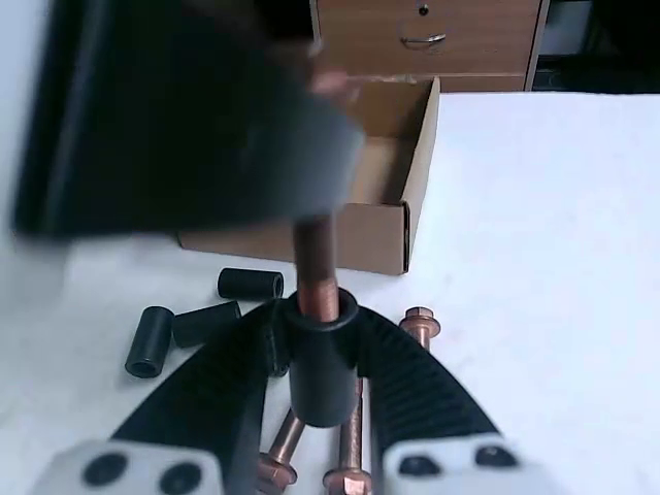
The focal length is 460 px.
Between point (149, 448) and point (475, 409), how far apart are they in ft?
0.20

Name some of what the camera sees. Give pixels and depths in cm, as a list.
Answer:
- short black sleeve (322, 361): 12.4 cm
- cardboard box (361, 242): 26.2 cm

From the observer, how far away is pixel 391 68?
1207 millimetres

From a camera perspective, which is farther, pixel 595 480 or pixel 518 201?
pixel 518 201

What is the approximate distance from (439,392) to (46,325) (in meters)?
0.27

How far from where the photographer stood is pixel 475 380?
0.745 feet

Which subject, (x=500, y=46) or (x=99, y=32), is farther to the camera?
(x=500, y=46)

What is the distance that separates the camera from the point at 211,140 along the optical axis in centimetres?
6.0

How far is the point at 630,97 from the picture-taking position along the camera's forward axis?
0.41 metres

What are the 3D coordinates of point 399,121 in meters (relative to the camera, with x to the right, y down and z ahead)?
(0.048, -0.101, 0.371)

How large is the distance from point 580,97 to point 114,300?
0.41m

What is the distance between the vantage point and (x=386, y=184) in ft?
1.14

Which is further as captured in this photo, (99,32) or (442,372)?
(442,372)

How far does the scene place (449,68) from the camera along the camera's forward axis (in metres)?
1.16

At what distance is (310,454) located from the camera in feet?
0.68

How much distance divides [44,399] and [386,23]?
113.4 centimetres

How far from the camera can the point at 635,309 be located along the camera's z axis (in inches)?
9.69

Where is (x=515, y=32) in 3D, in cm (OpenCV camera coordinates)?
(39.8, -48.7, 105.7)
